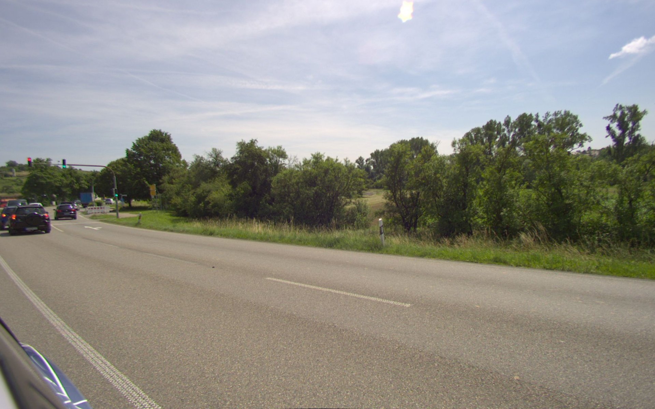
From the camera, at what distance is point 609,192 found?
1306 cm

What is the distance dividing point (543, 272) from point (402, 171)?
13.8 m

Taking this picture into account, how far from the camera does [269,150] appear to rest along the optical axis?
28.4 metres

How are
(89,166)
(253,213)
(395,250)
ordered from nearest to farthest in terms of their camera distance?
(395,250) < (253,213) < (89,166)

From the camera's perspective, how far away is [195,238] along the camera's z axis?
1610 centimetres

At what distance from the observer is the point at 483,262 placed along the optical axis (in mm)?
8210

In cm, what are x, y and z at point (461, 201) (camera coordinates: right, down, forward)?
(701, -7, 1723)

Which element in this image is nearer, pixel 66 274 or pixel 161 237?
pixel 66 274

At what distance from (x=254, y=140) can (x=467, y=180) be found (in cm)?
2027

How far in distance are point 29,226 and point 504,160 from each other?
25.4 meters

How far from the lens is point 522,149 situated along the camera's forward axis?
48.7 feet

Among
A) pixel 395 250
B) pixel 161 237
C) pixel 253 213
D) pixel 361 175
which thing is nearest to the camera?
pixel 395 250

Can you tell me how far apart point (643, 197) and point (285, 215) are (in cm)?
1893

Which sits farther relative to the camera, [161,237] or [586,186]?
[161,237]

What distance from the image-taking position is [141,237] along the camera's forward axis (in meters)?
17.2

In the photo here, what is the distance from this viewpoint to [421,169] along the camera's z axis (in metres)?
16.9

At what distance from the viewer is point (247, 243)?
43.4ft

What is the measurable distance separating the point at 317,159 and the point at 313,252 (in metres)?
14.4

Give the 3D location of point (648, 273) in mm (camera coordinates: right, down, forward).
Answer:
(6244, 1317, 6530)

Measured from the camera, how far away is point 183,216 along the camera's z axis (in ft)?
139

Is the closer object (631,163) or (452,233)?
(631,163)

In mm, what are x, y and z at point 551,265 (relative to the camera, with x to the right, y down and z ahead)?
(5064, 1337, 7522)

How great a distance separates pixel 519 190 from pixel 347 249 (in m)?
8.69
